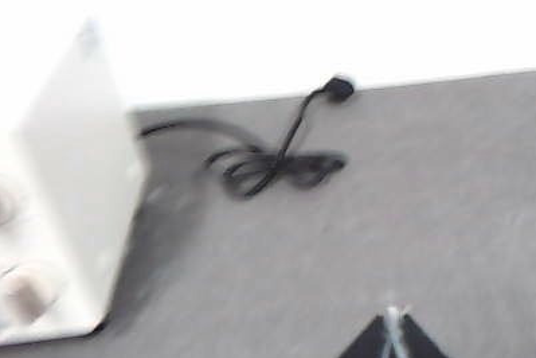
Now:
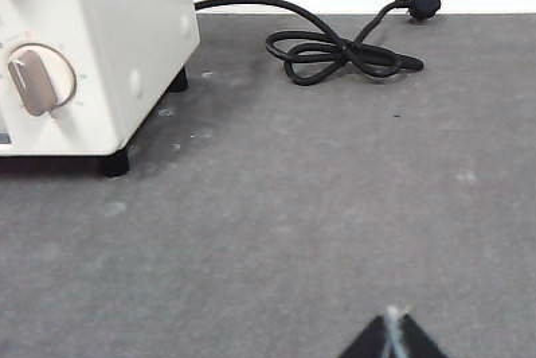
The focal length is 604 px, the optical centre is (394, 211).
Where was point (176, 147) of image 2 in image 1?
[140, 294]
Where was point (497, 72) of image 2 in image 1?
[408, 163]
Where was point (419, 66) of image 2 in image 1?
[342, 164]
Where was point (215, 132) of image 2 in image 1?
[171, 270]
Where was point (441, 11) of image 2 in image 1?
[355, 91]
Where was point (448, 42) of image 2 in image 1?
[364, 127]
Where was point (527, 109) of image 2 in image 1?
[434, 209]
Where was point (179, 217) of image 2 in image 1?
out of view
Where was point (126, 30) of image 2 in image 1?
[90, 224]
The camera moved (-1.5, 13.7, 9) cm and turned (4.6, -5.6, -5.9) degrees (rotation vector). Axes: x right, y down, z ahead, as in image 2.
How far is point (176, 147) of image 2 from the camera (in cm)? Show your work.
Same point in image 1: (140, 294)
Lens distortion: small
Without the rotation = (140, 294) rotated by (-4.6, 5.6, 5.9) degrees = (195, 317)
Shift in y = 317 - 147 = 170 px
Pixels from centre = 317 - 211 = 106 px
Depth = (focal length × move down - pixels from centre × move ahead) / shift = (604 × 13.7 - 106 × 9) / 170 = (8274.8 - 954) / 170 = 7320.8 / 170 = 43.1 cm
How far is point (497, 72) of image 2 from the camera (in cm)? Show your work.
Same point in image 1: (408, 163)
Lens distortion: small
Without the rotation = (408, 163) rotated by (-4.6, 5.6, 5.9) degrees = (470, 216)
Shift in y = 216 - 72 = 144 px
Pixels from centre = 216 - 211 = 5 px
Depth = (focal length × move down - pixels from centre × move ahead) / shift = (604 × 13.7 - 5 × 9) / 144 = (8274.8 - 45) / 144 = 8229.8 / 144 = 57.2 cm
